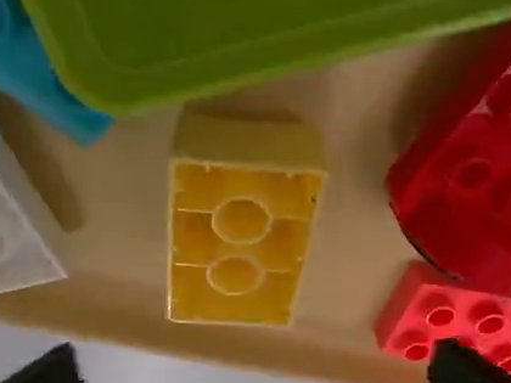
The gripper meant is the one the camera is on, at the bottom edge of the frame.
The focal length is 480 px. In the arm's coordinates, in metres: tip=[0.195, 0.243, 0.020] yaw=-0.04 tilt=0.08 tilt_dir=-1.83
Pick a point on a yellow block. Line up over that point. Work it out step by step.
Yellow block: at (237, 244)
Going straight down, the gripper lands at: (258, 291)
Offset right in the picture ~ -0.005 m
Offset up in the picture ~ 0.013 m
Picture right, in the arm's axes = (cos(yaw), sin(yaw)) = (cos(-0.04), sin(-0.04)) = (0.999, -0.040)
Picture up, in the arm's axes = (-sin(yaw), cos(yaw)) = (0.040, 0.999)
Move = offset right * picture right + offset up * picture up = -0.005 * (0.999, -0.040) + 0.013 * (0.040, 0.999) = (-0.004, 0.013) m
Goal = tip + move = (0.195, 0.243) + (-0.004, 0.013) = (0.191, 0.256) m
Distance to move = sqrt((-0.004)**2 + 0.013**2) = 0.014 m
Lined up before moving (within 0.02 m)? 0.014 < 0.02, so yes
